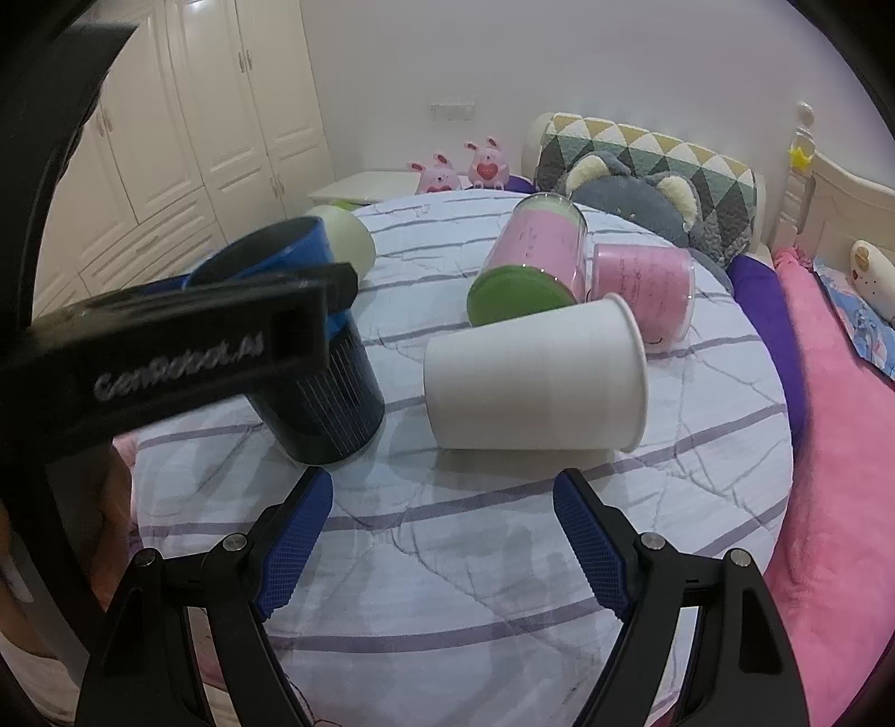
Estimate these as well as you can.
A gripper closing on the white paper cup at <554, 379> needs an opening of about 5.6 centimetres.
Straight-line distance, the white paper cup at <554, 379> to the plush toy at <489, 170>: 88.1 centimetres.
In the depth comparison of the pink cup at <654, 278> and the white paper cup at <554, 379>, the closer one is the white paper cup.
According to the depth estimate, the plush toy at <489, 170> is 79.0 centimetres from the camera.
